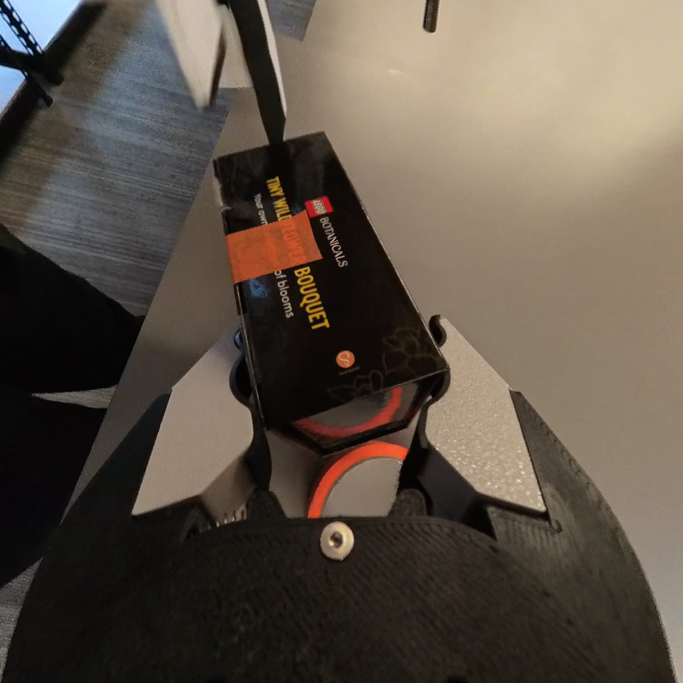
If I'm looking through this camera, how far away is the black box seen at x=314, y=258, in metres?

0.102 m

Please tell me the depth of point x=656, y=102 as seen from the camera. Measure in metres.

0.449 m

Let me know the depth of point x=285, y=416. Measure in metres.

0.081 m

